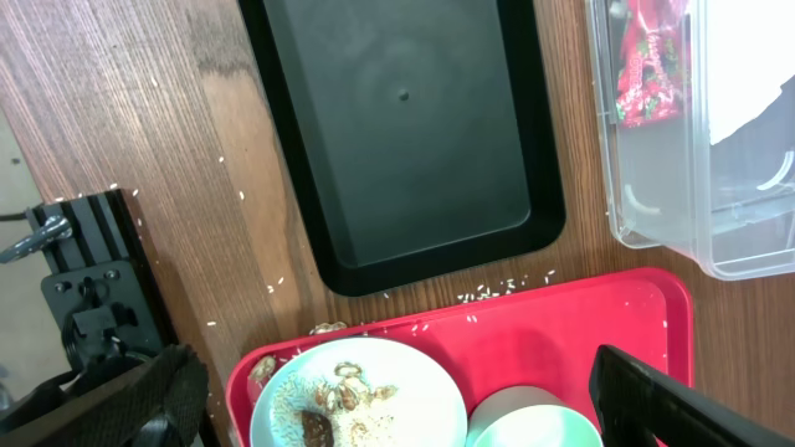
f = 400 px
**Question:** What's the horizontal offset of the plate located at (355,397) from the tool tip in this view? Give it in millimeters. Roughly is fine. Write numbers in words.
**Answer:** thirty-seven millimetres to the left

**Question:** What's the horizontal offset of the tub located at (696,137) from the tool tip in this view? Give it in millimeters. Roughly is fine. Write numbers in words.
**Answer:** one hundred seventy-two millimetres to the right

**Question:** What's the horizontal offset of the black tray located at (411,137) from the tool tip in this view? Give it in millimeters. Roughly is fine. Write numbers in words.
**Answer:** eleven millimetres to the right

**Question:** What is the forward (approach-axis) distance from the jaw tips to the black tray? Give it in millimeters. Roughly is fine. Write numbers in words.
**Answer:** two hundred forty-five millimetres

**Question:** What forward advance puts the fingertips level with the tub? Give it in millimeters. Roughly is fine. Write numbers in words.
**Answer:** one hundred fifty-eight millimetres

**Question:** Range to the plate? Give it in millimeters. Roughly is fine. Write numbers in words.
**Answer:** three hundred fifty millimetres

